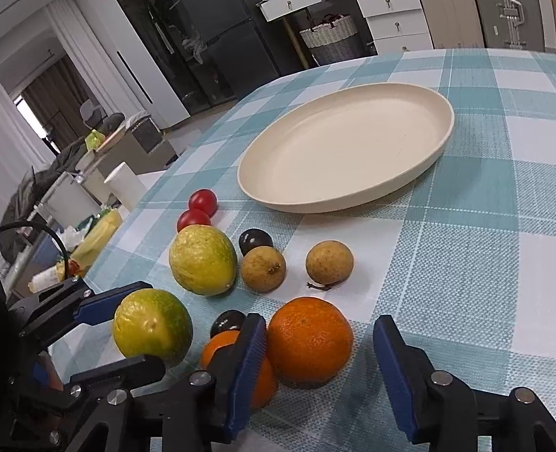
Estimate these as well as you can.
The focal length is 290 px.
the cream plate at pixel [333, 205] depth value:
20.0 cm
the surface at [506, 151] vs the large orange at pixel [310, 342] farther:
the surface at [506, 151]
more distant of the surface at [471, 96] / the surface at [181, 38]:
the surface at [181, 38]
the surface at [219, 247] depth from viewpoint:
20.6 cm
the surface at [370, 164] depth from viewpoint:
24.7 cm
